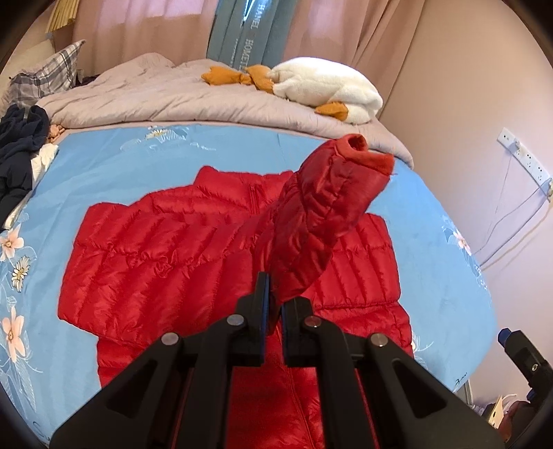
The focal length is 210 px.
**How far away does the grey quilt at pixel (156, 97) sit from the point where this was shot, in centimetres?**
51 centimetres

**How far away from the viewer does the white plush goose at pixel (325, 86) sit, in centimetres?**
64 centimetres

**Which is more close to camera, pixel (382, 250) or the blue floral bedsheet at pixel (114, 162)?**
pixel (382, 250)

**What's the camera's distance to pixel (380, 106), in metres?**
0.70 metres

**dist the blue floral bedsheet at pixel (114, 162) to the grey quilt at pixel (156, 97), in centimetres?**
31 centimetres

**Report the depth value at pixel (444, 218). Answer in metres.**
0.54 metres

